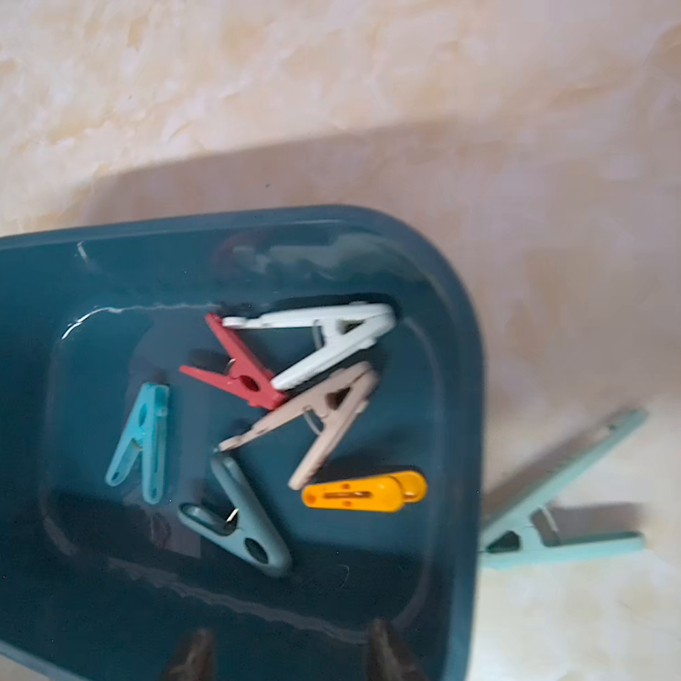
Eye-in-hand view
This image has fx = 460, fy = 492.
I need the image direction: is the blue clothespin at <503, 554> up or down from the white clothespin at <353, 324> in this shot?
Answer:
down
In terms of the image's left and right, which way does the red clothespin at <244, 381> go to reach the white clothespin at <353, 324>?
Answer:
right
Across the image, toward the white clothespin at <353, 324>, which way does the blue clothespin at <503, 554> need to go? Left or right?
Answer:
left
